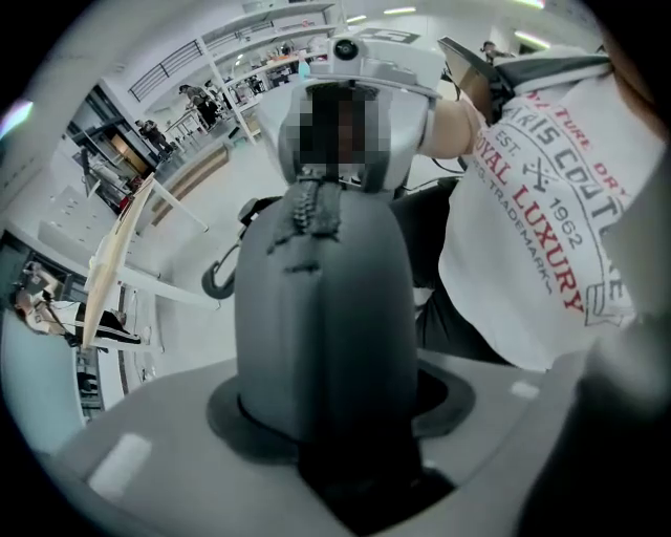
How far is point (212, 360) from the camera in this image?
779 mm

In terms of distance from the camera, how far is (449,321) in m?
0.29

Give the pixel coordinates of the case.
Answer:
(320,303)

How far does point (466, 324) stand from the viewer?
0.832ft

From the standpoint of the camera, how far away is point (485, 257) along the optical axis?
0.603ft

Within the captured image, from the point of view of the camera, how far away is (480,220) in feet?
0.60
